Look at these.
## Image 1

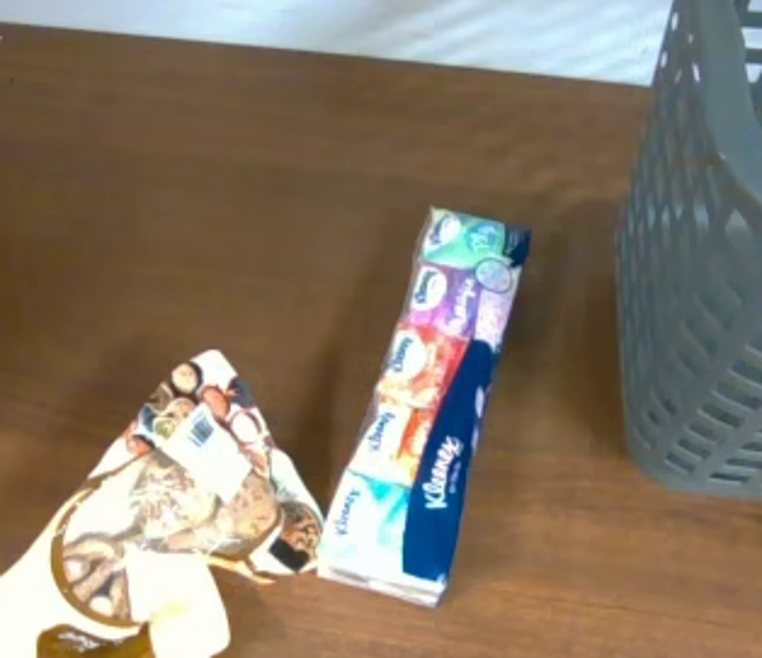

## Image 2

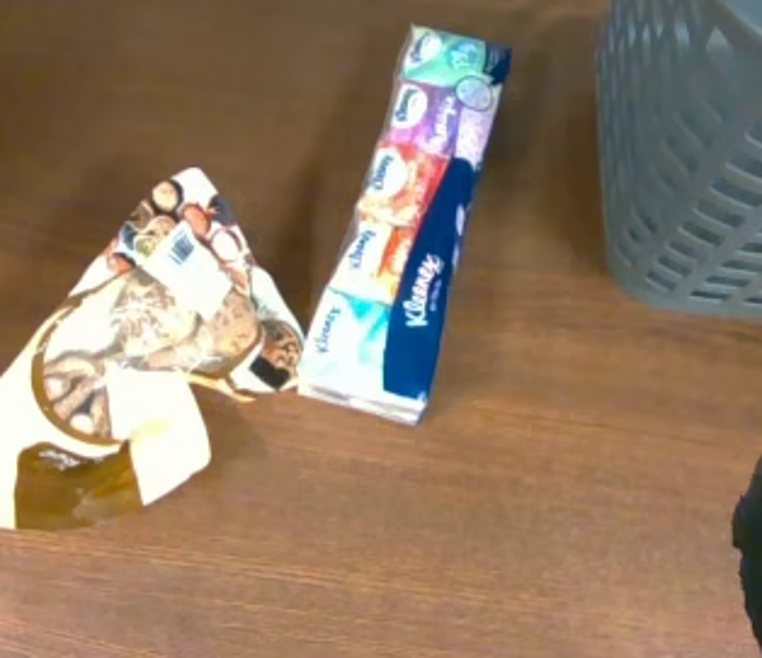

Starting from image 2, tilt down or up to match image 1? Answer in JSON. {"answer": "up"}
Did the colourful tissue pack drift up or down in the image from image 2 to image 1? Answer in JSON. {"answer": "down"}
